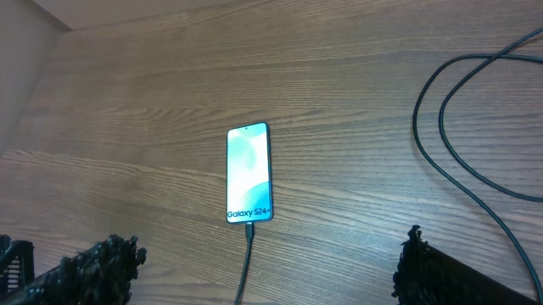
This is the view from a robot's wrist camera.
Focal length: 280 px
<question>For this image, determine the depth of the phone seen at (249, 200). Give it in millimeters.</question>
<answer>419 mm</answer>
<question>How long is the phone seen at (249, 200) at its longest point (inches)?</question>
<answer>6.1 in</answer>
